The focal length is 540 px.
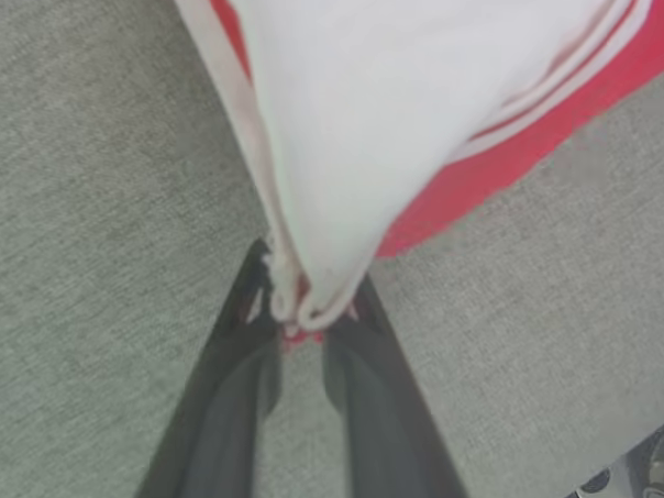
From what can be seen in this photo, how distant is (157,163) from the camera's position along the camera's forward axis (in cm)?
13.4

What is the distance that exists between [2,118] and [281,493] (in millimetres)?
128

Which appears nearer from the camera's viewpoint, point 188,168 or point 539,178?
point 188,168

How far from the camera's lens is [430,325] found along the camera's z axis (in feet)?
0.529

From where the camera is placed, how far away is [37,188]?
0.130 metres

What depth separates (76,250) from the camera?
0.135m

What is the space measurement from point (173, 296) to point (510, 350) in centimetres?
10.3

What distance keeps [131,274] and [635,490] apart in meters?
0.491

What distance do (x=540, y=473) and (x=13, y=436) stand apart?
0.165m

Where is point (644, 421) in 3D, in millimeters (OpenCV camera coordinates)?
(113, 62, 198)

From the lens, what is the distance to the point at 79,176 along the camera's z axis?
13.1 cm

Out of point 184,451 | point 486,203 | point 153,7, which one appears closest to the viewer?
point 184,451

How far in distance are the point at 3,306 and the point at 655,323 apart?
7.77 inches

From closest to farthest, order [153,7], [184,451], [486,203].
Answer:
[184,451] → [153,7] → [486,203]

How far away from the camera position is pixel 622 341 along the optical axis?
0.182 m

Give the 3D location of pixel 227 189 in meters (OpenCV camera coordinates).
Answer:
(-0.027, -0.015, 0.139)

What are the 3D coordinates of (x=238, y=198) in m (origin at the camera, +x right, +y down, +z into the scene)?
(-0.024, -0.013, 0.140)

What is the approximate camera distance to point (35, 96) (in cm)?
12.6

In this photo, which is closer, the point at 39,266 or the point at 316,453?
the point at 39,266

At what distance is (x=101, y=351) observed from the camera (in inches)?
5.56

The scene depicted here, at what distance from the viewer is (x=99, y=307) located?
5.46 inches

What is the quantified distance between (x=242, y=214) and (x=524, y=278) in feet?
0.285

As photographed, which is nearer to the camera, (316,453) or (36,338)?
(36,338)
